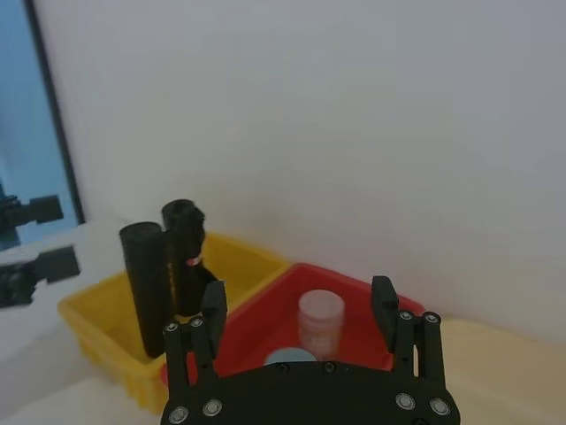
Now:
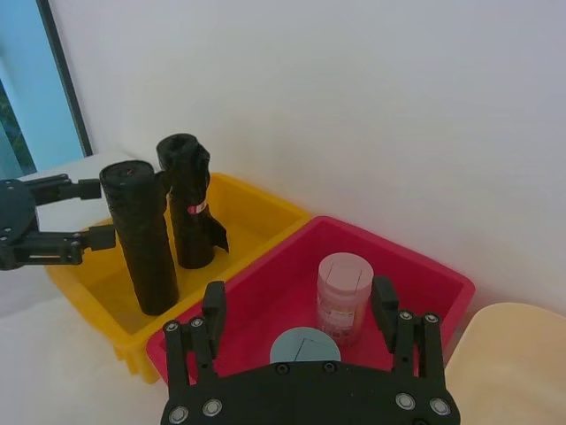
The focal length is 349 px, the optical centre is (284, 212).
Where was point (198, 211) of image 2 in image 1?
[195, 263]
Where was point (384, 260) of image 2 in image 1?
[353, 296]
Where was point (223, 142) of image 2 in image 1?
[212, 205]
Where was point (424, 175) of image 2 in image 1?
[377, 223]
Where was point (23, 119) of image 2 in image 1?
[13, 191]
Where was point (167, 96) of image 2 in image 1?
[162, 167]
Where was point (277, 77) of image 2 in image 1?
[257, 151]
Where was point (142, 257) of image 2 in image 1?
[150, 302]
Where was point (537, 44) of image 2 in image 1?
[439, 128]
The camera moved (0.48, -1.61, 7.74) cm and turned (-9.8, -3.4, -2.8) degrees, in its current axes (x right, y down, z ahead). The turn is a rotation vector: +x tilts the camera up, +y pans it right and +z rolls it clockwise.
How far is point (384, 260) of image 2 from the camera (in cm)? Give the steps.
Same point in image 1: (353, 296)
Lens distortion: small
Corrected for the turn = (353, 296) rotated by (9.8, 3.4, 2.8) degrees = (370, 239)
Disparity in y = 239 - 260 = -21 px
Pixels from centre = 239 - 212 = 27 px
Depth = (focal length * move down - pixels from centre * move ahead) / disparity = (349 * (-1.61) - 27 * 7.74) / (-21) = (-561.89 - 208.98) / (-21) = -770.87 / (-21) = 36.7 cm
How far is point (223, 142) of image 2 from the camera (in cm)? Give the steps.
Same point in image 1: (212, 205)
Lens distortion: small
Corrected for the turn = (212, 205) rotated by (9.8, 3.4, 2.8) degrees = (234, 142)
Disparity in x = 234 - 223 = 11 px
Pixels from centre = 234 - 284 = -50 px
Depth = (focal length * move right - pixels from centre * move ahead) / disparity = (349 * 0.48 - (-50) * 7.74) / 11 = (167.52 - (-387)) / 11 = 554.52 / 11 = 50.4 cm
